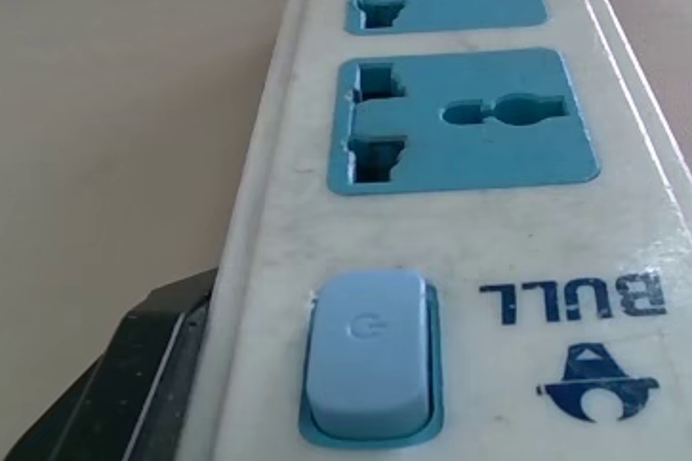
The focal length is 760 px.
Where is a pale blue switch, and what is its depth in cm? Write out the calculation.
Location: (368, 359)
Edges: (308, 357), (428, 352)
Size in pixels = sqrt((428 - 308)**2 + (357 - 352)**2) = 120 px
Real size ~ 1.0 cm
Distance = focal length * real size / size in pixels = 760 * 1.0 / 120 = 6.3 cm
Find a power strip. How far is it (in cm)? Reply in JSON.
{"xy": [498, 433], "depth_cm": 6.2}
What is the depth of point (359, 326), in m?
0.066
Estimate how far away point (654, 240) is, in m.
0.076
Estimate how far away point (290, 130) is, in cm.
9.7
